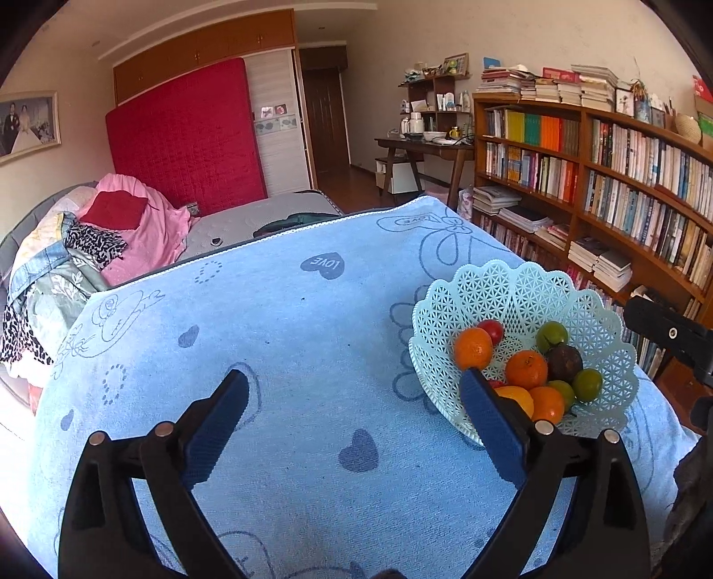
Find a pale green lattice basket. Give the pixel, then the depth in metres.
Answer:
(490, 290), 0.269 metres

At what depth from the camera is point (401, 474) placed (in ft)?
0.559

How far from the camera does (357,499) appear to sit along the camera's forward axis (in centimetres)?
15.7

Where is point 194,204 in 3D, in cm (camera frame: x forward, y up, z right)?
(252.4, 98.1, -174.1)

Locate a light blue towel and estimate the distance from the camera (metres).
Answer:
(290, 321), 0.314 metres

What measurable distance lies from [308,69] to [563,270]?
496.4cm

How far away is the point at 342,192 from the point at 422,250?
3338mm

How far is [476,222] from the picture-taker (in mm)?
1794

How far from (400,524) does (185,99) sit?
11.242 ft

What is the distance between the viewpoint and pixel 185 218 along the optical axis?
69.67 inches

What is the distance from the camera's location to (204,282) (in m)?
0.403

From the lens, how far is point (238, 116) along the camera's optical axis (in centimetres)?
227.2

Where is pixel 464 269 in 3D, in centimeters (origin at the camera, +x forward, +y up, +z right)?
(26.3, 2.5, 11.3)

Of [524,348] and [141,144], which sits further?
[141,144]

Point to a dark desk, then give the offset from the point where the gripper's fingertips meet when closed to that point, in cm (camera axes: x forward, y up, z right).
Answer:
[428, 147], offset (151.9, 104.2, 51.4)

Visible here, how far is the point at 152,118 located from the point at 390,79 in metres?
2.859

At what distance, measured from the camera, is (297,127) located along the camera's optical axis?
2.865 meters

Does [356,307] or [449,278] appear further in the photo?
[449,278]

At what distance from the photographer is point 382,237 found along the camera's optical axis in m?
0.449

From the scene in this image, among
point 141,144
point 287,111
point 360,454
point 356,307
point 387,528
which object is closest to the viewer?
point 387,528
